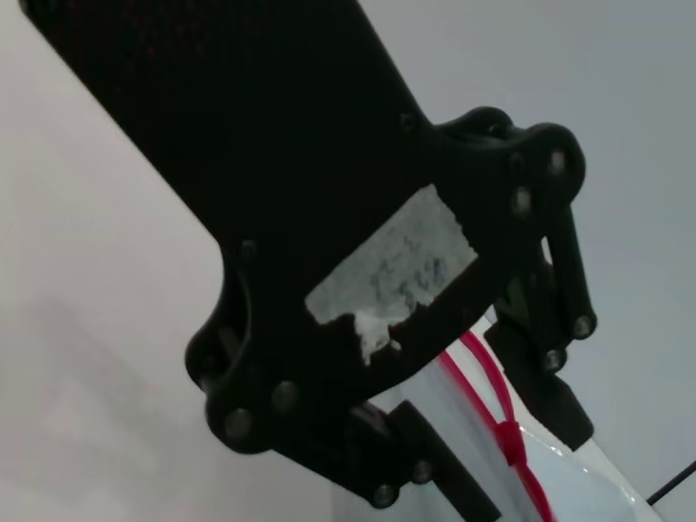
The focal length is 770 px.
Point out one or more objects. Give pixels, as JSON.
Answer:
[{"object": "slider", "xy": [509, 440]}]

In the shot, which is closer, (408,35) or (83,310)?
(83,310)

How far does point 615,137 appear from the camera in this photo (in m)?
0.429

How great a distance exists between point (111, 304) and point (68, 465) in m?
0.090

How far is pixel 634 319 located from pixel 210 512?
260 mm

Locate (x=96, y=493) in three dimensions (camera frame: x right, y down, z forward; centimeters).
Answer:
(-9.7, 8.9, 30.1)

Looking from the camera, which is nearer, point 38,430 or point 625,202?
point 38,430

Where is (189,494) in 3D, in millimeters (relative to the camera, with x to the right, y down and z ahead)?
(-65, 96, 319)

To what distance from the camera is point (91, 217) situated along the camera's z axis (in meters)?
0.408

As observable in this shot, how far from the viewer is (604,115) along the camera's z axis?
0.432 metres

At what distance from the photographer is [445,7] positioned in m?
0.501

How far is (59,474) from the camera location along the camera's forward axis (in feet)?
0.983

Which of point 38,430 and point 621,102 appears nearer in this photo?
point 38,430

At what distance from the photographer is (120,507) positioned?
0.988 ft

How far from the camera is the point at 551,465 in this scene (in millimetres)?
440

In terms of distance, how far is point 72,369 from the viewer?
335 millimetres

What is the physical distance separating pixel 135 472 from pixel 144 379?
0.157 feet
